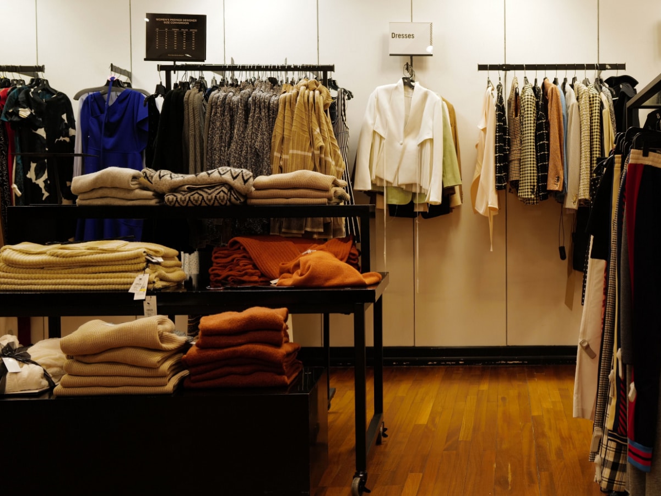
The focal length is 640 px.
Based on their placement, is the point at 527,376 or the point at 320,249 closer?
the point at 320,249

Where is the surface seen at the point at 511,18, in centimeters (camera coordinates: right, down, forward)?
(120, -152, 417)

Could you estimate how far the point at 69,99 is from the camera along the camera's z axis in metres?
4.19

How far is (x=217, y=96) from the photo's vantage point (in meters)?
3.74

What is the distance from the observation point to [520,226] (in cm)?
421

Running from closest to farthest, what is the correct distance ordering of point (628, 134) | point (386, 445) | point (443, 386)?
1. point (628, 134)
2. point (386, 445)
3. point (443, 386)

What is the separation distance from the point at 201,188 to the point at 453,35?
8.04ft

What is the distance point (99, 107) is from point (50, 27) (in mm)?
833

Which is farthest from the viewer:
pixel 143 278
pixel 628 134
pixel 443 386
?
pixel 443 386

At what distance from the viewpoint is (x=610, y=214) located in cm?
196

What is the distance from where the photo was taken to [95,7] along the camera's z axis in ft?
14.3

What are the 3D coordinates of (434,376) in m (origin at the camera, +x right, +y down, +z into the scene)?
(0.66, 0.81, 3.98)

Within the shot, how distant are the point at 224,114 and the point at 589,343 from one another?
245 cm

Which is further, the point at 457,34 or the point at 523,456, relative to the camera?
the point at 457,34

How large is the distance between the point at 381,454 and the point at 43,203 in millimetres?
2704

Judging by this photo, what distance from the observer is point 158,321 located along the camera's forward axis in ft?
6.78

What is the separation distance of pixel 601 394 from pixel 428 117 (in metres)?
2.37

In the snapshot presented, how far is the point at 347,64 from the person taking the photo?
4.26m

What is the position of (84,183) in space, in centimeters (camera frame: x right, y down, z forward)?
(-98, -26, 257)

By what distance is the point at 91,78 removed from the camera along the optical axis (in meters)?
4.38

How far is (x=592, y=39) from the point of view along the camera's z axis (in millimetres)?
4128

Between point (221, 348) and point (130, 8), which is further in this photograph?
point (130, 8)

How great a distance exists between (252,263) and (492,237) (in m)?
2.12
